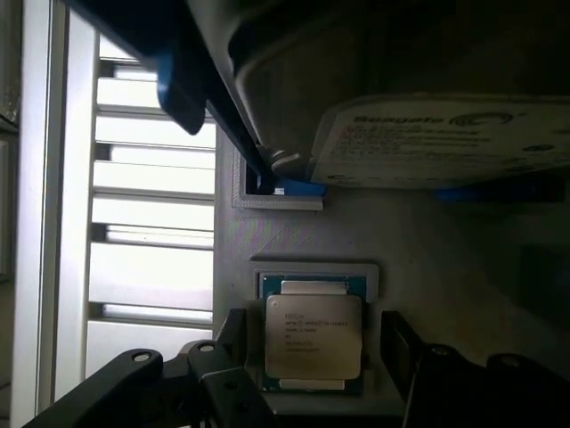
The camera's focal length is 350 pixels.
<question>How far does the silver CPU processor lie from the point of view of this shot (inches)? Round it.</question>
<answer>About 6 in.</answer>
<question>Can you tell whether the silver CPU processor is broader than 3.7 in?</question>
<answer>no</answer>
